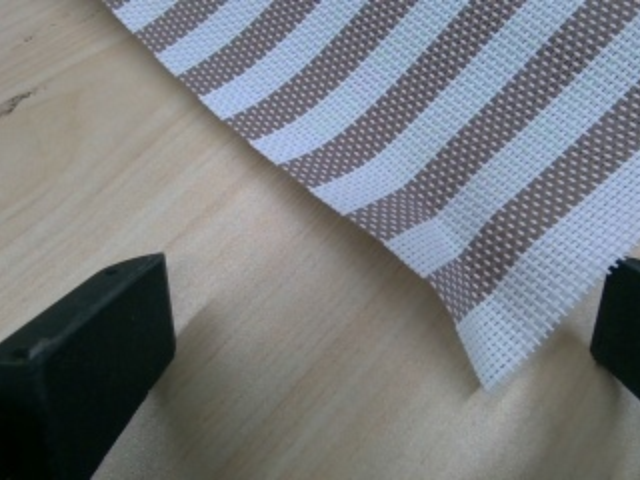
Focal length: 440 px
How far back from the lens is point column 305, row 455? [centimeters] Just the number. 8.9
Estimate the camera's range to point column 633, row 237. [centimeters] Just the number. 8.0
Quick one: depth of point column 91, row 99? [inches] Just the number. 5.3
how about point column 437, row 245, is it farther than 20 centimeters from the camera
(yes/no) no
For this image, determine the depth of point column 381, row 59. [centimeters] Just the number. 11.1
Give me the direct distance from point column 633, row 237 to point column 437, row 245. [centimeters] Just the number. 3.7
